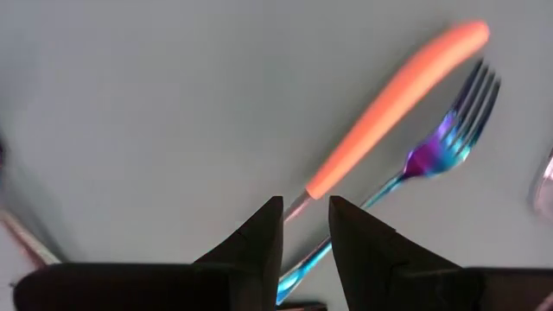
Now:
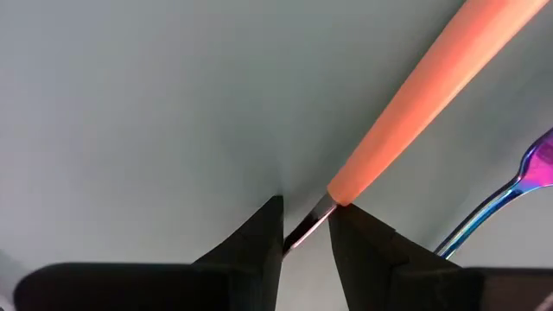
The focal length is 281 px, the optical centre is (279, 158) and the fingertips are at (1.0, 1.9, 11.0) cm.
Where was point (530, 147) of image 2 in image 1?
[414, 147]
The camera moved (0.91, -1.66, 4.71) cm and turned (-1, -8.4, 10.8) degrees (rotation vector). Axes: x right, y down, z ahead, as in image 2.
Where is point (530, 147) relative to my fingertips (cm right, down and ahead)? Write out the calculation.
Match in image 1: (414, 147)
Lens distortion: small
Without the rotation = (414, 147) rotated by (1, 8.4, -10.8) degrees = (463, 109)
Parallax in x = 463 - 530 = -67 px
Pixels from centre = 463 - 279 = 184 px
Depth = (focal length * move right - pixels from centre * move ahead) / parallax = (281 * 0.91 - 184 * 4.71) / (-67) = (255.71 - 866.64) / (-67) = -610.93 / (-67) = 9.1 cm
Right of the camera: about 8.3 cm
Down from the camera: about -0.4 cm
From the fingertips = (right, down, depth) - fingertips = (8.3, -0.4, 9.1) - (1.0, 1.9, 11.0) = (7.3, -2.3, -1.9) cm
Between the fingers? no
